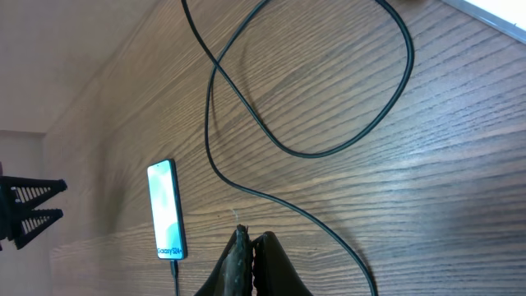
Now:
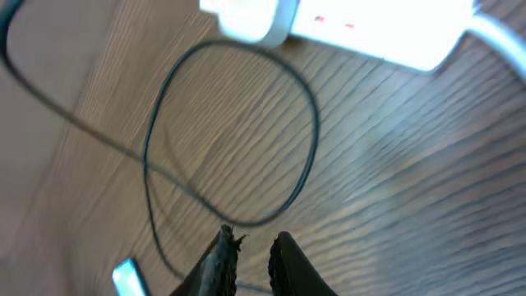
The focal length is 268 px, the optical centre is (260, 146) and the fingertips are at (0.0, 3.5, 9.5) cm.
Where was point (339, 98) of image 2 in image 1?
[440, 59]
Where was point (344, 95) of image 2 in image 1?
[447, 57]
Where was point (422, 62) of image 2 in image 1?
out of view
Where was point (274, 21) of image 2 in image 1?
out of view
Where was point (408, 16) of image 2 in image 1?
out of view
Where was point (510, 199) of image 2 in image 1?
out of view
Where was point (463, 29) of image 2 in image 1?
out of view
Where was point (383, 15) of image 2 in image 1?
out of view
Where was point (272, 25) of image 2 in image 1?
out of view
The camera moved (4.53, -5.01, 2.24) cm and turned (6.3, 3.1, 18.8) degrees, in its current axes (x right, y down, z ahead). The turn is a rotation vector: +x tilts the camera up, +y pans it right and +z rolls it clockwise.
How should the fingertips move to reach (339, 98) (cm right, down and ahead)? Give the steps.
Same point in image 1: (440, 59)
Lens distortion: small
With the camera's turn undone = (440, 59) rotated by (-6.3, -3.1, -18.8) degrees = (384, 45)
Shift in y = 45 − 98 = -53 px
Pixels from centre = 45 − 146 = -101 px
Depth = (focal length × move down − pixels from centre × move ahead) ÷ shift = (268 × (-5.01) − (-101) × 2.24) ÷ (-53) = (-1342.68 − (-226.24)) ÷ (-53) = -1116.44 ÷ (-53) = 21.1 cm
Right of the camera = (x − centre x) × depth ÷ focal length = (339 − 260) × 21.1 ÷ 268 = 6.2 cm
Down from the camera = (y − centre y) × depth ÷ focal length = (98 − 146) × 21.1 ÷ 268 = -3.8 cm
From the fingertips = (right, down, depth) − fingertips = (6.2, -3.8, 21.1) − (0.0, 3.5, 9.5) = (6.2, -7.3, 11.6) cm
If I closed now, would that point be between the fingertips? no
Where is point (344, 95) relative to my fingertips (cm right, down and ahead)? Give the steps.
Same point in image 1: (447, 57)
Lens distortion: small
With the camera's turn undone = (447, 57) rotated by (-6.3, -3.1, -18.8) degrees = (389, 42)
Shift in y = 42 − 95 = -53 px
Pixels from centre = 42 − 146 = -104 px
Depth = (focal length × move down − pixels from centre × move ahead) ÷ shift = (268 × (-5.01) − (-104) × 2.24) ÷ (-53) = (-1342.68 − (-232.96)) ÷ (-53) = -1109.72 ÷ (-53) = 20.9 cm
Right of the camera = (x − centre x) × depth ÷ focal length = (344 − 260) × 20.9 ÷ 268 = 6.6 cm
Down from the camera = (y − centre y) × depth ÷ focal length = (95 − 146) × 20.9 ÷ 268 = -4.0 cm
From the fingertips = (right, down, depth) − fingertips = (6.6, -4.0, 20.9) − (0.0, 3.5, 9.5) = (6.6, -7.5, 11.4) cm
If I closed now, would that point be between the fingertips? no
